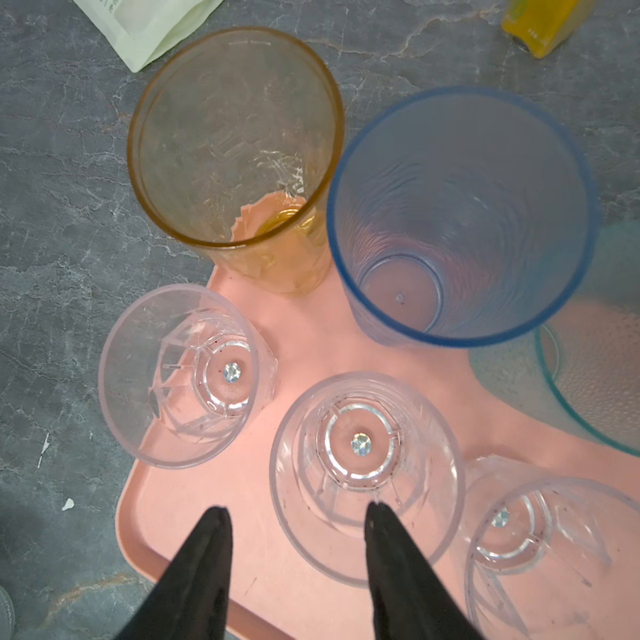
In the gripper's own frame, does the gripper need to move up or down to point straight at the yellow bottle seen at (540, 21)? Move the gripper up.
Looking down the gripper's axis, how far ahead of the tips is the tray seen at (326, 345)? About 15.8 centimetres along the axis.
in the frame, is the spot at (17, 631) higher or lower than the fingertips In the frame, the spot at (17, 631) appears lower than the fingertips.
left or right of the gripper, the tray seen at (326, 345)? That's right.
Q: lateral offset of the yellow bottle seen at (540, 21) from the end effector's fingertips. 16.8 centimetres right, more or less.
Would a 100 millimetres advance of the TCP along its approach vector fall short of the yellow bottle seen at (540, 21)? Yes
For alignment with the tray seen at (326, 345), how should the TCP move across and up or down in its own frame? It's 2.5 centimetres right and 4.4 centimetres down in the gripper's frame.
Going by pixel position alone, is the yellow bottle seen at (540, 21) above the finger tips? Yes.
